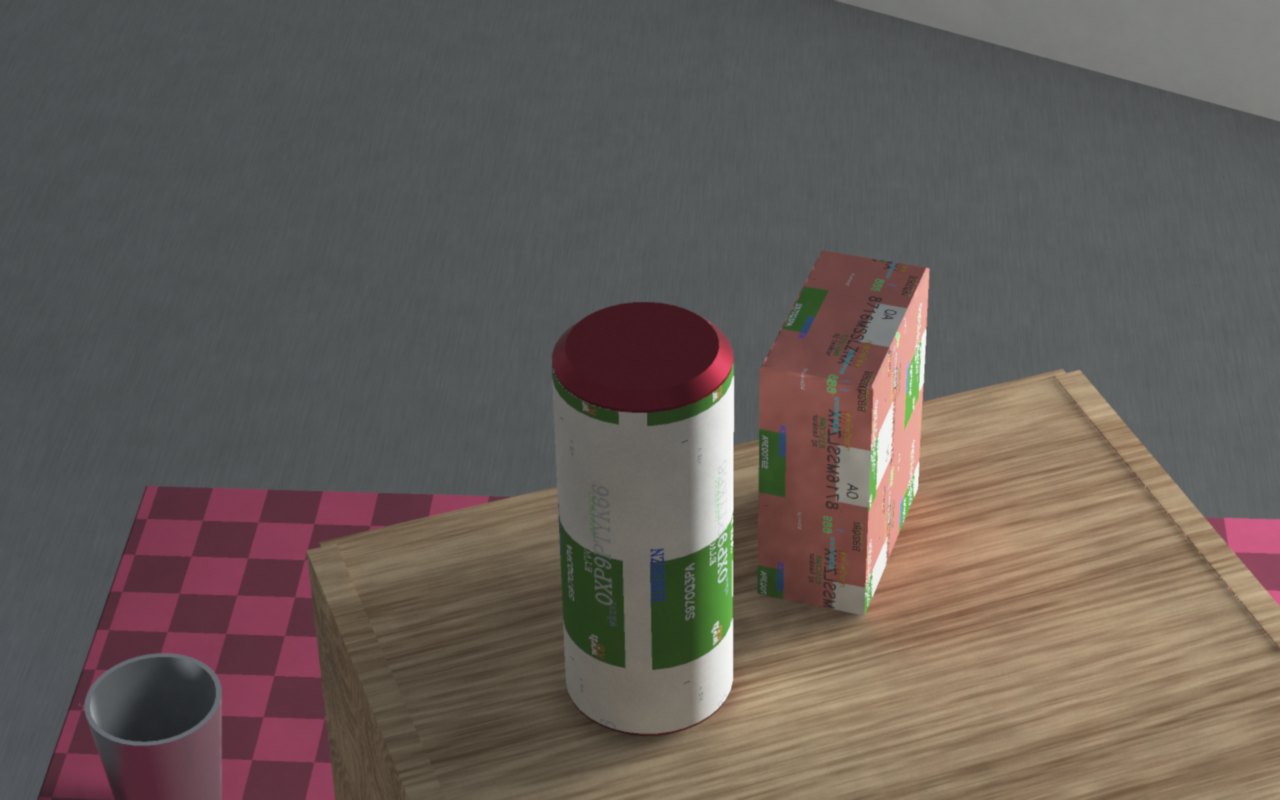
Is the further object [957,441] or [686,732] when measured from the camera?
[957,441]

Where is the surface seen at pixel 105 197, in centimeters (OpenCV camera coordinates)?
(-74.7, -28.3, 384.8)

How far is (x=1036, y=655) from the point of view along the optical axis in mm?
890

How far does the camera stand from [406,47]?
418.1cm

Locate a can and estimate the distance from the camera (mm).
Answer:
(645, 515), 805 mm

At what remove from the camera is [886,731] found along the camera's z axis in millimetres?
862

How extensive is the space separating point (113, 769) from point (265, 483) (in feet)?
5.915

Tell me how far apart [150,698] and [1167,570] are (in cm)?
79.9

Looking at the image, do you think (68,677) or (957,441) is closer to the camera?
(957,441)

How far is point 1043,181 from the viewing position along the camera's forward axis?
12.594 ft

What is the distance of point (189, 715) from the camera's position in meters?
1.574

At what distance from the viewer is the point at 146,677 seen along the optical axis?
1.562 meters

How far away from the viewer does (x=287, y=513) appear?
1829 millimetres

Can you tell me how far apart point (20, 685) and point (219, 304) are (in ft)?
2.470

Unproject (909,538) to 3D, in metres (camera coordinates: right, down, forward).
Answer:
(0.092, 0.047, 0.939)

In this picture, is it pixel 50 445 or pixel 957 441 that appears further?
pixel 50 445

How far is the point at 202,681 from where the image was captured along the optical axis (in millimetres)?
1554

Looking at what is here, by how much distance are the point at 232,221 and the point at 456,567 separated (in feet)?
9.579
